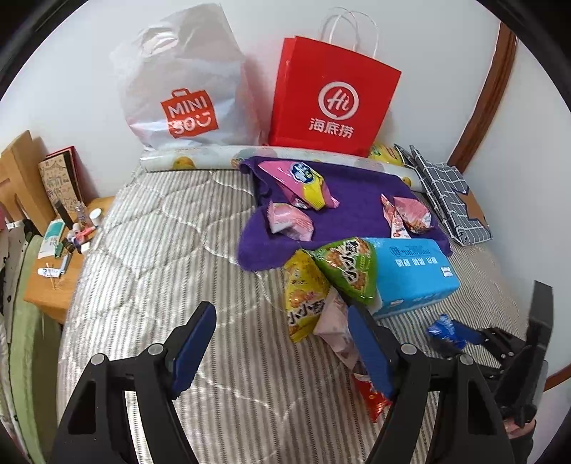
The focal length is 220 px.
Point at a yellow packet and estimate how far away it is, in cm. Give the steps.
Position in the image: (305, 303)
Opposite edges: (284, 296), (327, 296)
Span in pixels = 327 - 284 = 43 px
Physical span ≈ 4.2 cm
Distance = focal length × physical span / span in pixels = 220 × 4.2 / 43 = 21.5 cm
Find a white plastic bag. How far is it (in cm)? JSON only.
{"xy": [186, 89], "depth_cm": 25.9}
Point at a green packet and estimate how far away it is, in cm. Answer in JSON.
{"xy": [348, 270], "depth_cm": 20.2}
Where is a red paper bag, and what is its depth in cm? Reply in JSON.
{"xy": [332, 100], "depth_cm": 35.3}
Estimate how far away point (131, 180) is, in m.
0.326
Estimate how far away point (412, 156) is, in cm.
51.4
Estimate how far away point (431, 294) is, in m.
0.207
